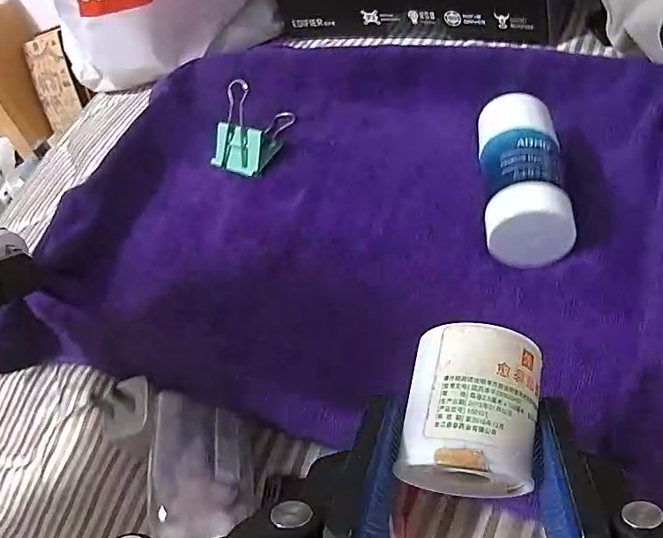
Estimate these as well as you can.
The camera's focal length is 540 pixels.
**What distance separates the white labelled bottle @ column 473, row 409 from the camera?**
9.8 centimetres

**What distance separates the spot at column 600, row 219 from the camera?**
21.1 centimetres

**What distance separates the spot at column 604, row 172 from the camera?**
22.4 centimetres

**What distance separates the spot at column 652, row 269 from the camera?**
16.7 centimetres

